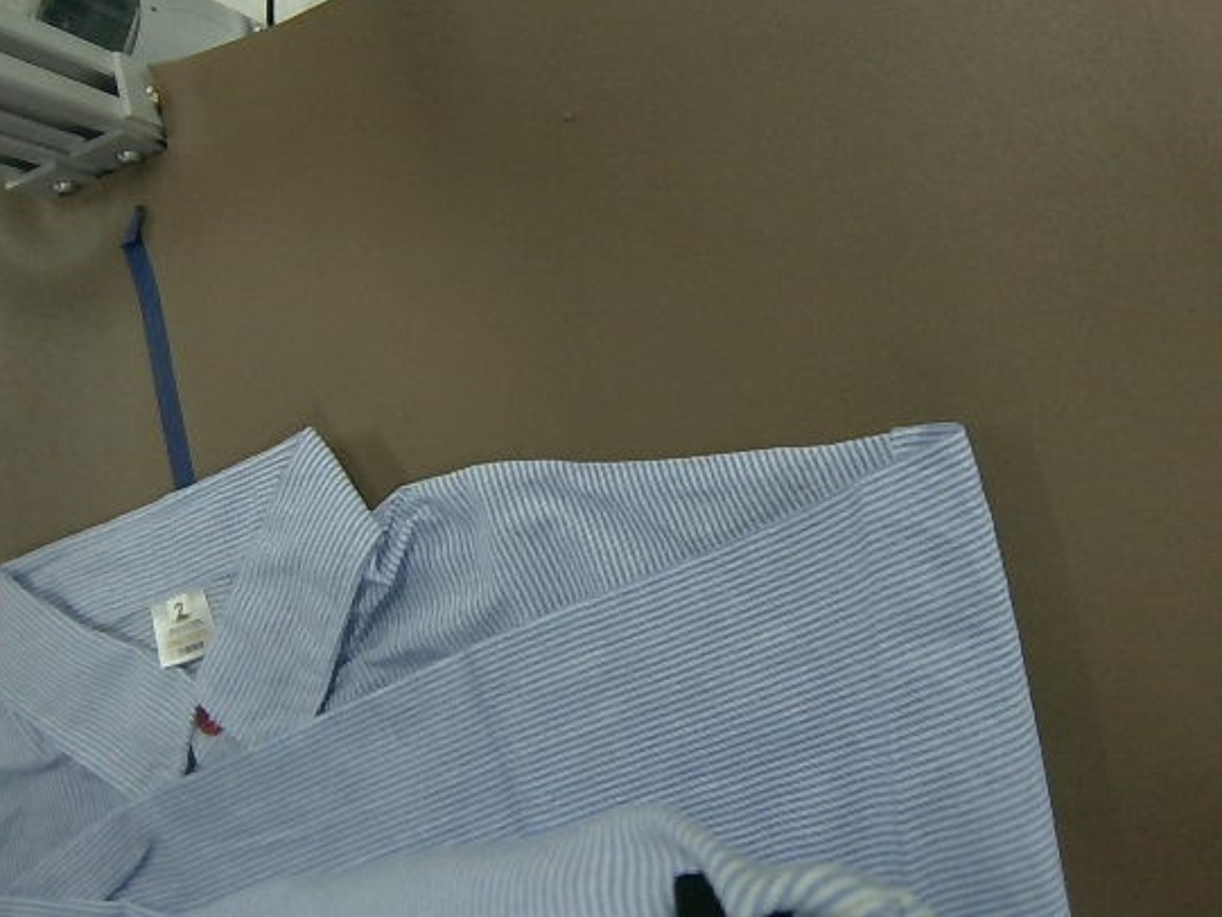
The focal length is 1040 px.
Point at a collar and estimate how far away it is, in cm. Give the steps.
Pixel: (272, 534)
Edges: (141, 509), (247, 746)
Apparent span = sqrt((247 - 141)**2 + (746 - 509)**2) = 260 px
True span ~ 9.8 cm
Distance from the camera = focal length * true span / apparent span = 1040 * 9.8 / 260 = 39.2 cm
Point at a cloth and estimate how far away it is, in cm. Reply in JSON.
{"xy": [789, 669], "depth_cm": 31.2}
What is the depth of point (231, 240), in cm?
39.3
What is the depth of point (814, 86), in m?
0.327
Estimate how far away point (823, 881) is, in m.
0.160
